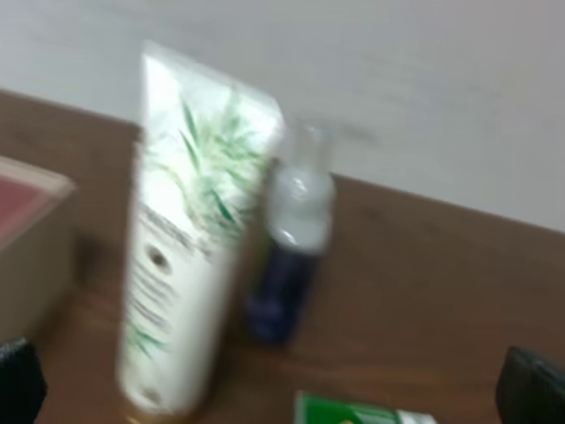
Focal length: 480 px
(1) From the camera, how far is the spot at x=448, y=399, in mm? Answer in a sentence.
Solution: Its depth is about 350 millimeters.
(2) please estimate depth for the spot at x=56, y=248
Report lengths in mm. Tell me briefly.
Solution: Somewhere near 321 millimeters.
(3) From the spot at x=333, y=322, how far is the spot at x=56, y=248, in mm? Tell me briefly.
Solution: ~219 millimeters
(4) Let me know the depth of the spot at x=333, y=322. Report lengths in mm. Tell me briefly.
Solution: 391 millimeters.
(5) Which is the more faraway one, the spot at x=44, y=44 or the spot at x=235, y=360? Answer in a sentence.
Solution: The spot at x=44, y=44 is further away.
